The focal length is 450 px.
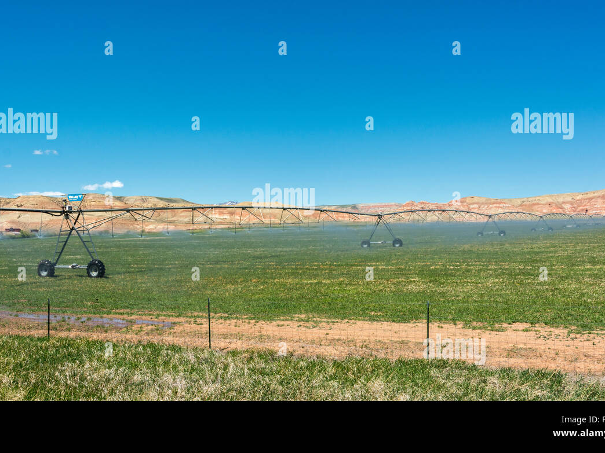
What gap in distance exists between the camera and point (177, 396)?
833cm

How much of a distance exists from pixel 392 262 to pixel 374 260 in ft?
10.4

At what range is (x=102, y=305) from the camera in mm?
20367

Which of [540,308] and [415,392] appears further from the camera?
[540,308]

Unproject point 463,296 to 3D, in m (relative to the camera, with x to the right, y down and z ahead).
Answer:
(7.77, 3.39, 22.04)

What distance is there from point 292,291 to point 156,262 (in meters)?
21.5

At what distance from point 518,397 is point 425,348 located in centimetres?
464

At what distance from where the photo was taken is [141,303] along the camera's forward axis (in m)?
20.9

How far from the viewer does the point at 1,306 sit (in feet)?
65.9

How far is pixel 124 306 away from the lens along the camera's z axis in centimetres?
2020

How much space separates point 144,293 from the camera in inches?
941

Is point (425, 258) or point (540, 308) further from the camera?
point (425, 258)

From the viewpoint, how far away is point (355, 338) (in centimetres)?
1437

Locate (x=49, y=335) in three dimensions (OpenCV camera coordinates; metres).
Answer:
(-8.12, 3.52, 14.07)

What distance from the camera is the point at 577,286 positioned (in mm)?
24336

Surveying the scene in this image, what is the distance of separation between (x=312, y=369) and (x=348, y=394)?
200cm

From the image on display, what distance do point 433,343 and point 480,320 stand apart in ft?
13.6

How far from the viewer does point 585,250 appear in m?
48.6

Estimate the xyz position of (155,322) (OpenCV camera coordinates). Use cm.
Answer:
(-572, 373, 1717)

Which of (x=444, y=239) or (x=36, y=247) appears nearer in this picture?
(x=36, y=247)

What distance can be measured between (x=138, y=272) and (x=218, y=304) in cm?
1479
